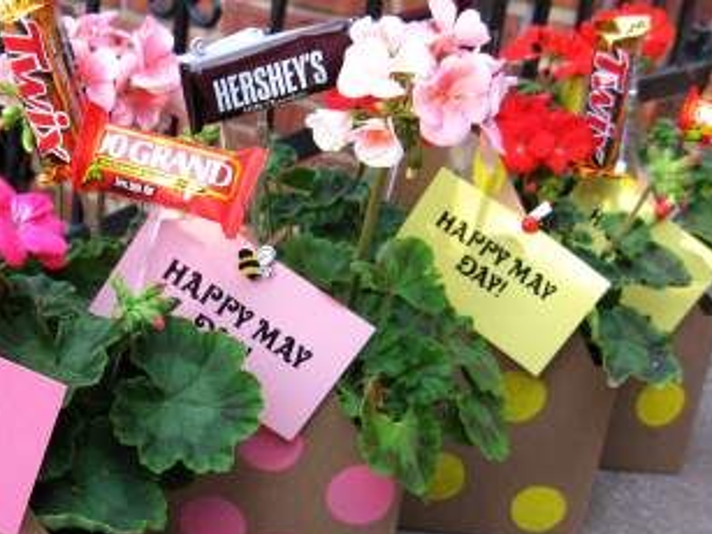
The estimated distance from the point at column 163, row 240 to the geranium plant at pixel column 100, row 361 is nine centimetres.
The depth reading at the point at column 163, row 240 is ninety-one centimetres.
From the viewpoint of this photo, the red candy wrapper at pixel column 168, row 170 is eighty-seven centimetres away.
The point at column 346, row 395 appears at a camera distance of ninety-two centimetres.
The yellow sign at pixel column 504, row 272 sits one hundred two centimetres from the camera.
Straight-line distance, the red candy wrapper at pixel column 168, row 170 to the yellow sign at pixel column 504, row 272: twenty-three centimetres.
